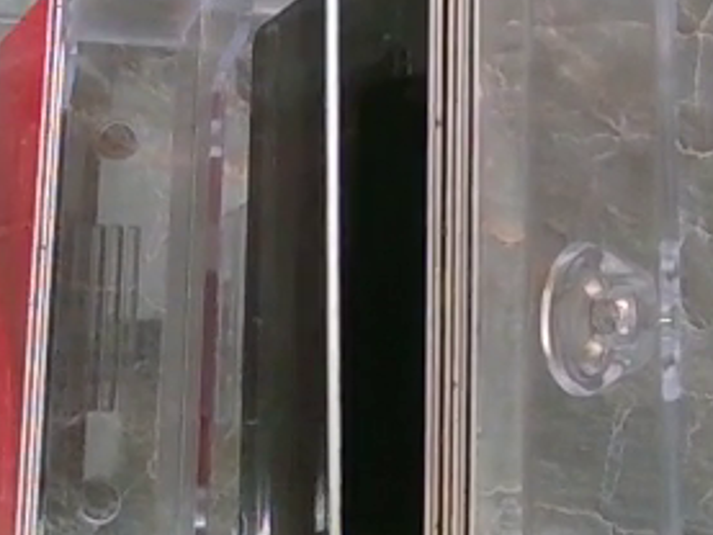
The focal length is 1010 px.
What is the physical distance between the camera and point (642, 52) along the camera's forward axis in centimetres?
22.4

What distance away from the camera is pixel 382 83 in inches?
4.45

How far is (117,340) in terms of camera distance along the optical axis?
191 millimetres

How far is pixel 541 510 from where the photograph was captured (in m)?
0.22

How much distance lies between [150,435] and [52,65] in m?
0.08

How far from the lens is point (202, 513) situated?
7.59 inches

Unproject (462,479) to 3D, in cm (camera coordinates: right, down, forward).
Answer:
(1.1, 2.1, 10.3)

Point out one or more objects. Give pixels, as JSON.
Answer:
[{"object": "clear acrylic stand", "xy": [595, 127]}, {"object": "black credit card", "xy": [335, 253]}, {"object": "red card", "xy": [3, 330]}]

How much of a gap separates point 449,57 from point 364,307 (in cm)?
2.9

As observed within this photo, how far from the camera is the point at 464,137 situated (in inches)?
4.18

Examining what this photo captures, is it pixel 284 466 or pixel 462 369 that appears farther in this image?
pixel 284 466

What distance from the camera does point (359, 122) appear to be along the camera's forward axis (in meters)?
0.12

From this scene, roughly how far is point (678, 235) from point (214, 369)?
0.334 ft

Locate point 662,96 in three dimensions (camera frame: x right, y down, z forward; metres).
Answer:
(0.068, -0.038, 0.222)

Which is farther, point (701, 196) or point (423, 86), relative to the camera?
point (701, 196)

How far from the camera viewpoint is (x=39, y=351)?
13.8cm

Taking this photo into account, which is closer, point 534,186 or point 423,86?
point 423,86

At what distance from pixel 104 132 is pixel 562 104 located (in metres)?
0.10
